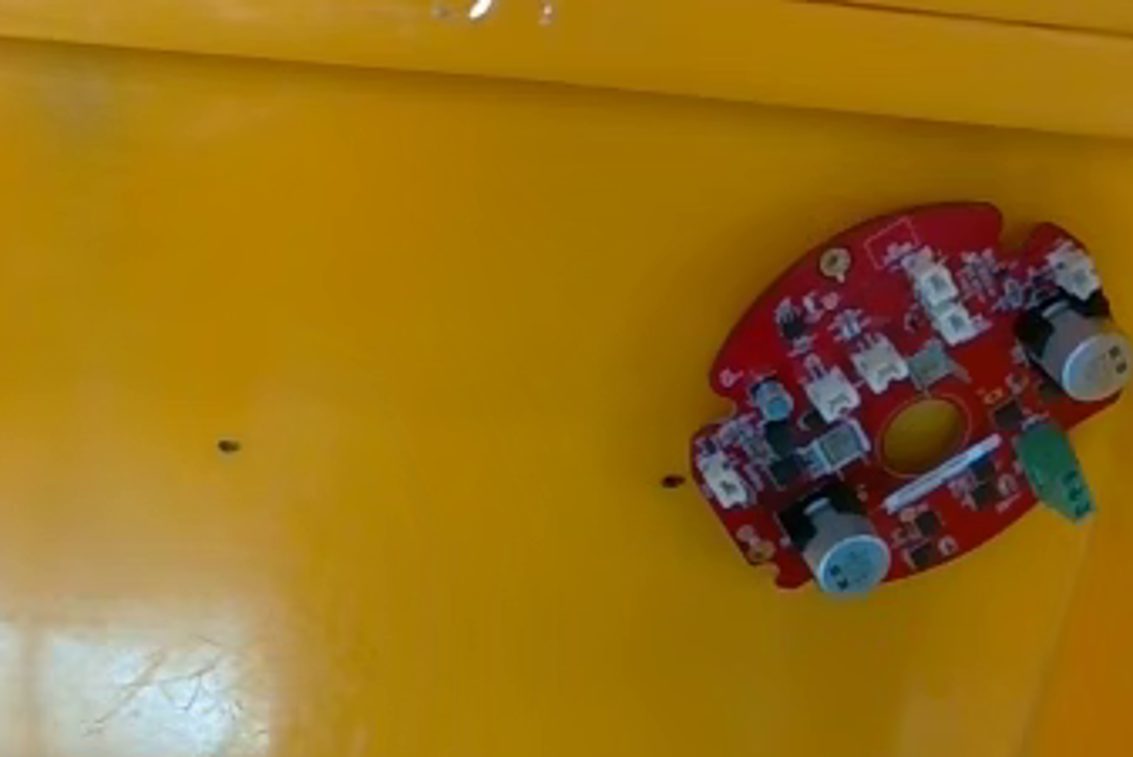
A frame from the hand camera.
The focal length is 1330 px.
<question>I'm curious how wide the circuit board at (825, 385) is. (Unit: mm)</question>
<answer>86 millimetres</answer>
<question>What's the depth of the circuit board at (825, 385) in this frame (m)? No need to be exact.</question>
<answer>0.26 metres</answer>
